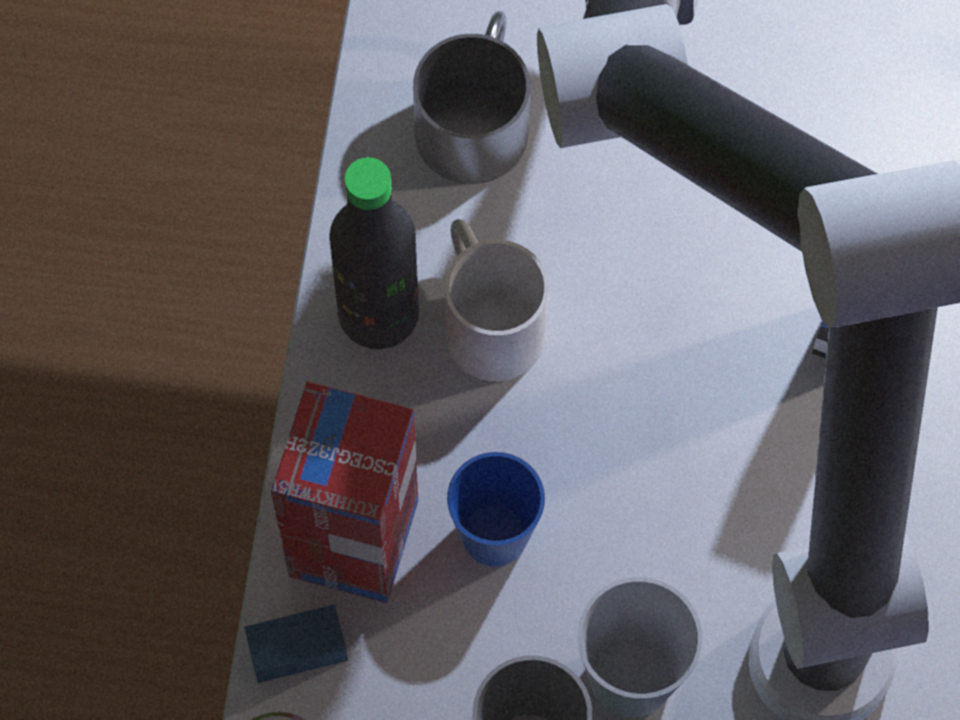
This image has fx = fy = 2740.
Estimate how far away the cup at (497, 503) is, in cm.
188.7
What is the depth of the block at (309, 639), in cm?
188.6
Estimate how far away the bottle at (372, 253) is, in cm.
187.0
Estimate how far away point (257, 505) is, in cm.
290.8
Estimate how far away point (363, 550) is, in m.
1.83
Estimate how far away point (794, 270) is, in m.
2.03
